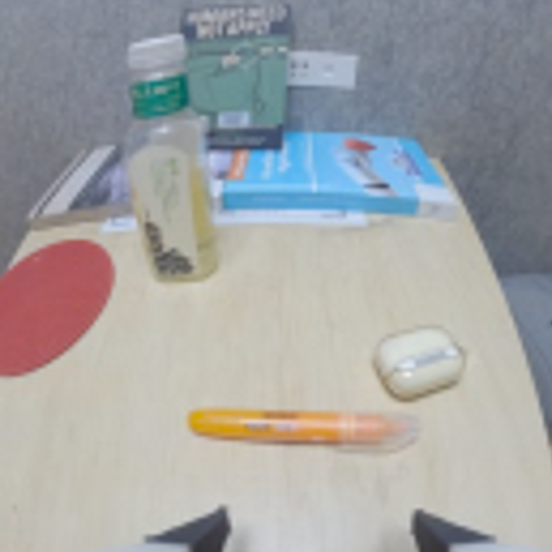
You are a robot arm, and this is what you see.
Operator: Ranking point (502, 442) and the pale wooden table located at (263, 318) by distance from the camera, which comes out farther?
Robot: The pale wooden table located at (263, 318)
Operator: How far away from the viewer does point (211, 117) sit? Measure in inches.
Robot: 17.4 in
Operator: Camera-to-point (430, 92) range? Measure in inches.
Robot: 17.9 in
